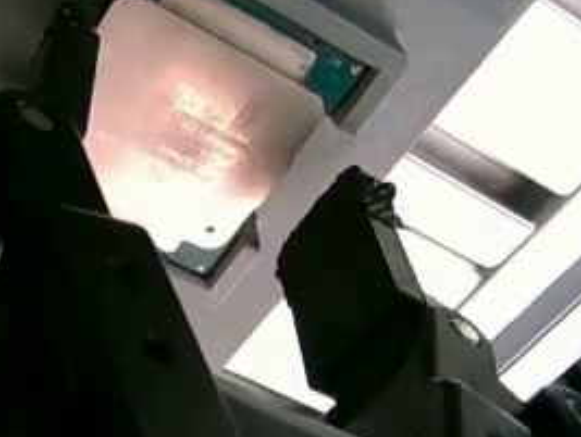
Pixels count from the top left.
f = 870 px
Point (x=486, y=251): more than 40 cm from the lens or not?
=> No.
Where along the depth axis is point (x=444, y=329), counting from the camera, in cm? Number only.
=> 12.3
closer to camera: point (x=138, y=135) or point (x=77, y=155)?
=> point (x=77, y=155)
